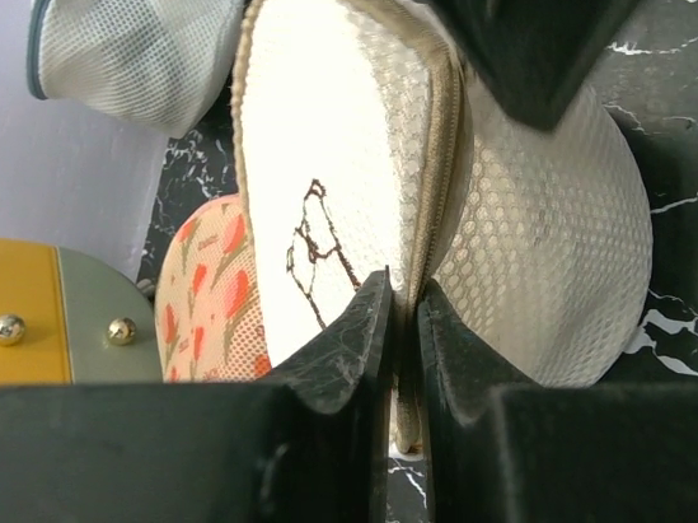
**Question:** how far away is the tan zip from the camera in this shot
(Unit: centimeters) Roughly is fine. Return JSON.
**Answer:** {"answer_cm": 14}

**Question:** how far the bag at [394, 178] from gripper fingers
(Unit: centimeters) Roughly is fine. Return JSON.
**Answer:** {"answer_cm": 3}

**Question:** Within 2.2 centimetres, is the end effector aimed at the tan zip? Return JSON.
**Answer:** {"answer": false}

